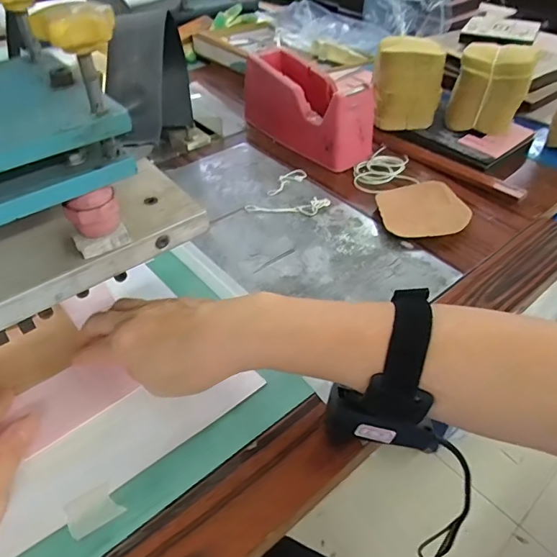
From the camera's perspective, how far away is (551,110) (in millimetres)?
601

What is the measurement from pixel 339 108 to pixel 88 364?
1.247 feet

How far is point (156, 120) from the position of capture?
42.5 cm

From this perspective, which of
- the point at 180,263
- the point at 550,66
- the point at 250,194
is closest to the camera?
the point at 180,263

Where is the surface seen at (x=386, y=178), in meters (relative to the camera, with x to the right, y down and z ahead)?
(0.131, -0.122, 0.560)

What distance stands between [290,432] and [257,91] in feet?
1.60

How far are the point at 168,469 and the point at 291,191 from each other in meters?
0.34

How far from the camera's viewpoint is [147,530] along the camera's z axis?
0.28 metres

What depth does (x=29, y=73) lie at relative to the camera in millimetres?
289

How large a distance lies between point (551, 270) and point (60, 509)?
1.532 ft

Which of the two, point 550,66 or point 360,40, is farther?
point 360,40

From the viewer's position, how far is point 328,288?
0.43 metres

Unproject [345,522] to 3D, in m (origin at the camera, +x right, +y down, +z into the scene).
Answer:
(0.142, 0.516, 0.971)

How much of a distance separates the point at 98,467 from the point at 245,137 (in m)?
0.48

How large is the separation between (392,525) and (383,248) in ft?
2.40

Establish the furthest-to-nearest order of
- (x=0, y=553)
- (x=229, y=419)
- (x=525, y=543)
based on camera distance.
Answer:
(x=525, y=543)
(x=229, y=419)
(x=0, y=553)

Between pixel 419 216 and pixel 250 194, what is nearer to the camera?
pixel 419 216

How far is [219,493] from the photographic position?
0.30 m

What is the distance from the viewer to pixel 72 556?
0.27 meters

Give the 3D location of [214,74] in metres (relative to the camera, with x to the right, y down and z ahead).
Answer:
(-0.116, -0.367, 0.826)

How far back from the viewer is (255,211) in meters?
0.52

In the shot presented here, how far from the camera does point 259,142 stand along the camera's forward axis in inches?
24.54

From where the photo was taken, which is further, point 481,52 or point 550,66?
point 550,66
